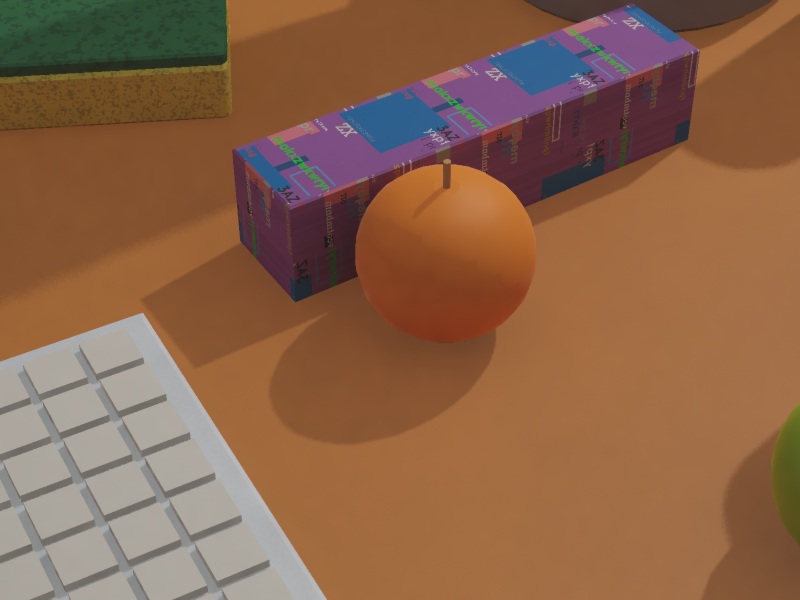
**From the camera's viewpoint, is the box at [473, 118] closer in than the spot at pixel [135, 586]?**
No.

**More than 100 centimeters between the camera and the spot at pixel [123, 42]?**
No.

**Please verify whether the lens is less than 100 centimeters from the spot at pixel [591, 59].**
Yes.

**Where along the depth axis is the spot at pixel [319, 59], counting from the camera? Give it in centimeters.**
It's roughly 68.5 centimeters from the lens.

**depth from camera for the spot at pixel [592, 5]
Give it in centimeters.**
I'd estimate 69.1 centimeters.

